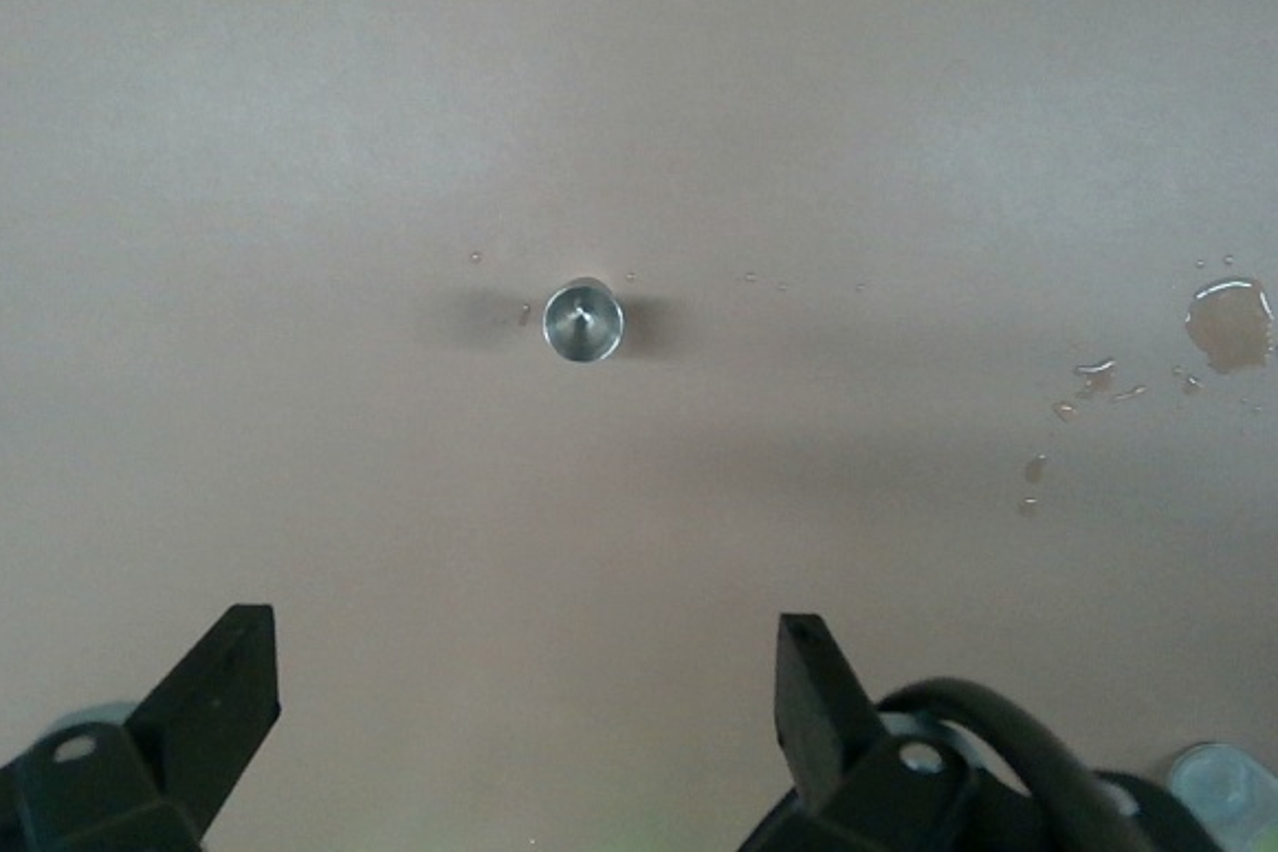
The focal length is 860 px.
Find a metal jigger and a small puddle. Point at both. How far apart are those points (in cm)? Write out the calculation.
Metal jigger: at (586, 320), depth ~ 52.9 cm
Small puddle: at (1228, 326), depth ~ 62.6 cm
Gap in the image plane ~ 47.7 cm
Depth gap = 62.6 - 52.9 = 9.7 cm
Straight-line distance = sqrt(gap in the image plane**2 + depth gap**2) = sqrt(47.7**2 + 9.7**2) = 48.7 cm
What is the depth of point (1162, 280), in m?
0.622
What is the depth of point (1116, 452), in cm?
64.1
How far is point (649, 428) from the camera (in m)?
0.645
